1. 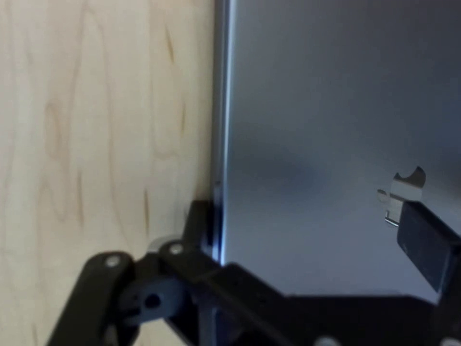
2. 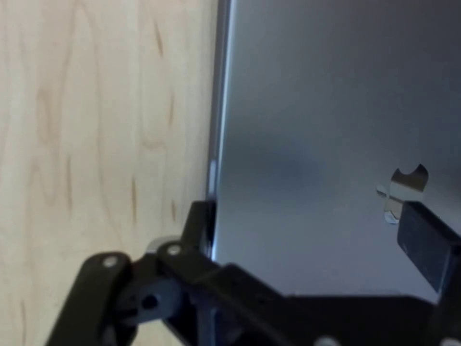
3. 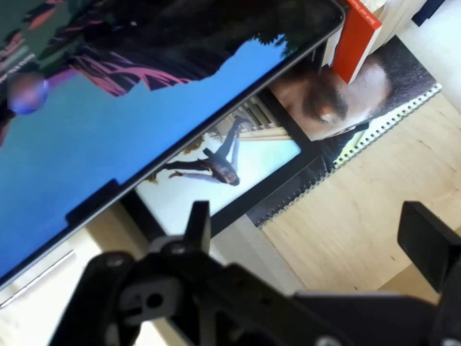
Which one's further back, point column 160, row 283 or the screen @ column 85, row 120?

the screen @ column 85, row 120

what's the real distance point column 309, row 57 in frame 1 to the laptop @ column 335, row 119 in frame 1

0.036 meters

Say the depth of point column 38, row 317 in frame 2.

0.146 meters

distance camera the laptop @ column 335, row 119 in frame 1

0.176 meters

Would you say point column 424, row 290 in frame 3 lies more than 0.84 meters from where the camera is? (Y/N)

N

